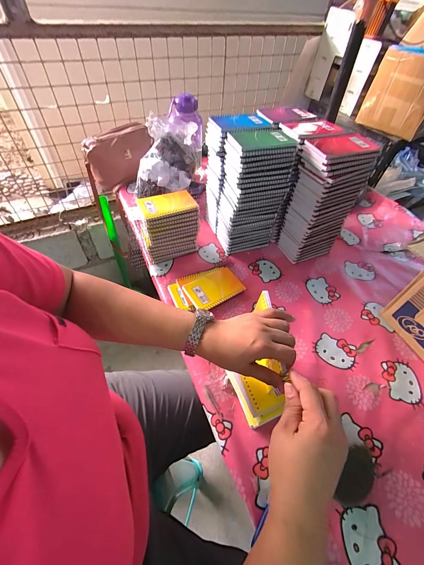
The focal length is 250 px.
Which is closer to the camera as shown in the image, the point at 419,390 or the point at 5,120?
the point at 419,390

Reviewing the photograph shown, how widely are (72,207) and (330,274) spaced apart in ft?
3.423

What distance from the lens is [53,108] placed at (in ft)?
2.551

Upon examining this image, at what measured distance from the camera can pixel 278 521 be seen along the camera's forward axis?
0.215 meters

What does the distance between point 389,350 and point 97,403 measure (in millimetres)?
574

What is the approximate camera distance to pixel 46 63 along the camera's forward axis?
0.706 meters

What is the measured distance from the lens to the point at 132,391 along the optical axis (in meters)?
0.468

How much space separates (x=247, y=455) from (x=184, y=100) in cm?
97.5

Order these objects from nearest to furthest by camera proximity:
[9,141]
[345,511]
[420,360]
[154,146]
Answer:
[345,511]
[420,360]
[154,146]
[9,141]

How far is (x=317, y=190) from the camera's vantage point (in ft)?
1.777

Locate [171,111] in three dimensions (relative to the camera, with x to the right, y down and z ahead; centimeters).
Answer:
(-13.8, -59.0, 86.6)

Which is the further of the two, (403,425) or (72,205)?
(72,205)

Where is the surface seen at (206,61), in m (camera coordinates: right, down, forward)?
(-0.017, -0.775, 0.881)

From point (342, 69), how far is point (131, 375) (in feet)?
3.323

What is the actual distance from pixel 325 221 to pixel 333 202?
4.9cm

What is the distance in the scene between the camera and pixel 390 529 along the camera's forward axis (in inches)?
13.98

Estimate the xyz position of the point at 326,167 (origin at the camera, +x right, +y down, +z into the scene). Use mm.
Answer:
(231, -229, 499)

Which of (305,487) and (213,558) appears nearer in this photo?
(305,487)

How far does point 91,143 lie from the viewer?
2.632 ft

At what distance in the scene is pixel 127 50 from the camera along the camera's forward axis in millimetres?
753

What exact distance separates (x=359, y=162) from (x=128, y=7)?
89.50 inches

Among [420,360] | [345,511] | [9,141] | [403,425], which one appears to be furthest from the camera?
[9,141]

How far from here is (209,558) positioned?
38.9 cm
